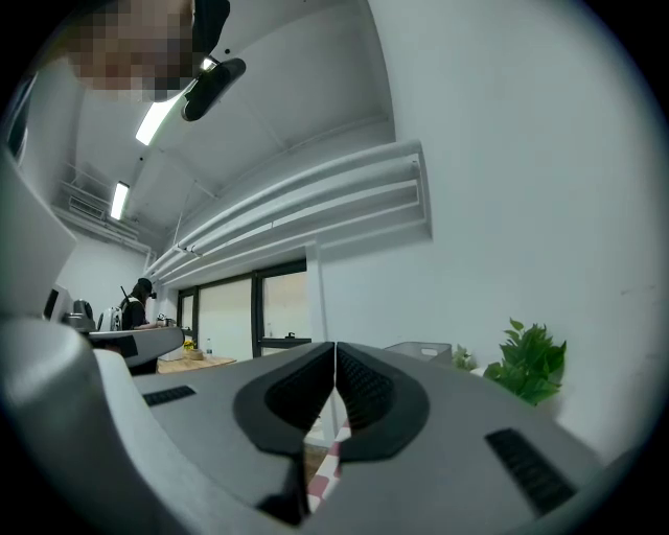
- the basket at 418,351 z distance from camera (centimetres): 57
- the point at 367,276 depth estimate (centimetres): 119
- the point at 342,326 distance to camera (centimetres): 112
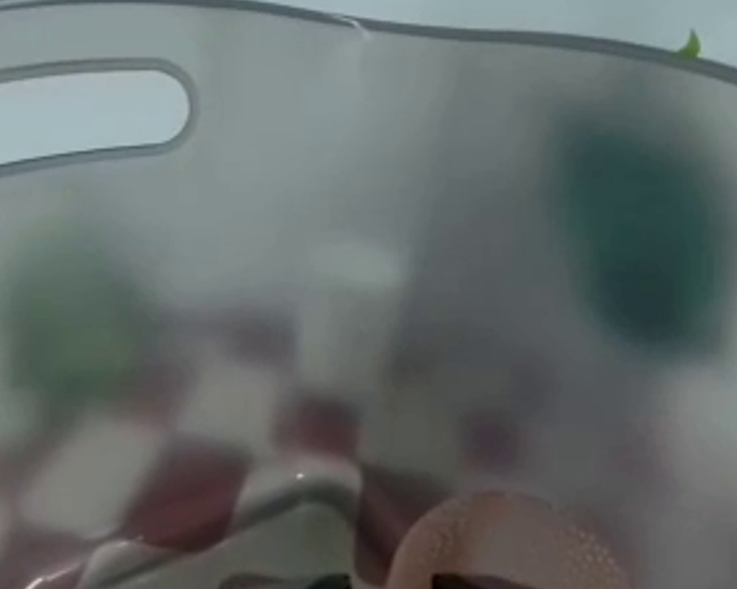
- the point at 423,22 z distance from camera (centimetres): 14
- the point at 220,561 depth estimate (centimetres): 18
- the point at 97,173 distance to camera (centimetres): 13
